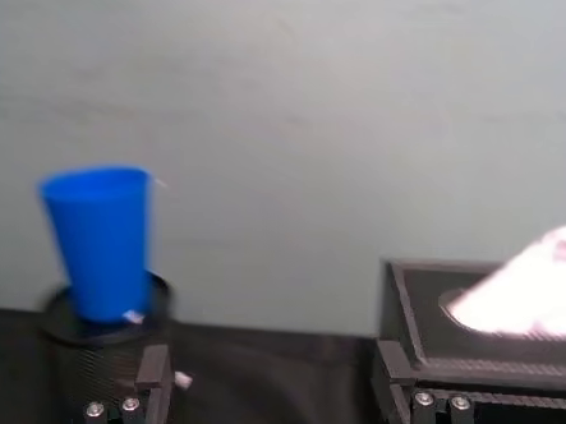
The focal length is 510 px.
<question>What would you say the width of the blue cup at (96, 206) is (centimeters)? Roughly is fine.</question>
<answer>Around 5 cm, I'd say.</answer>
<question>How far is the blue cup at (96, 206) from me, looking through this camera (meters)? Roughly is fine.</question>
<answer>0.27 m from the camera.</answer>
